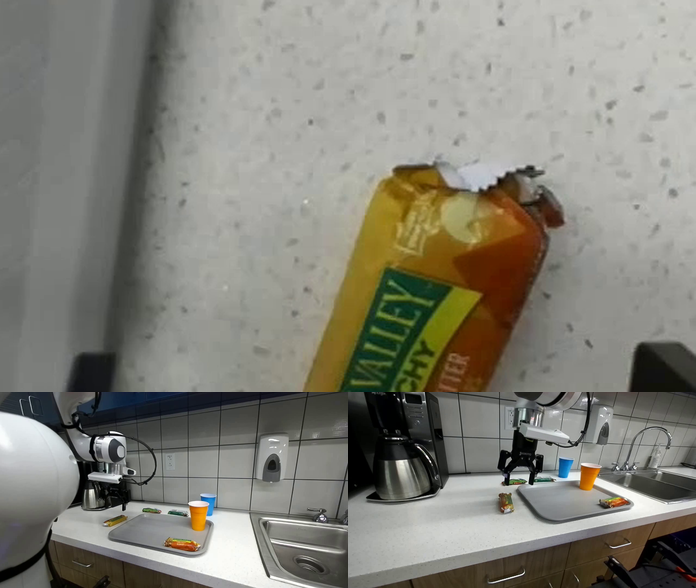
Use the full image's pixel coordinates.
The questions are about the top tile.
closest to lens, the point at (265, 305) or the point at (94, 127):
the point at (94, 127)
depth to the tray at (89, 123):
20.5 centimeters
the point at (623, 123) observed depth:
26.1 centimeters
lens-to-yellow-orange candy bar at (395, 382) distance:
23.3 centimeters
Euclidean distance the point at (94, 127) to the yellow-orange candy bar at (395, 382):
9.5 centimeters
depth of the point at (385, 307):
23.0 centimeters
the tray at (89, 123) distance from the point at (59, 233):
2.9 centimeters
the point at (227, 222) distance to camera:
23.8 centimeters
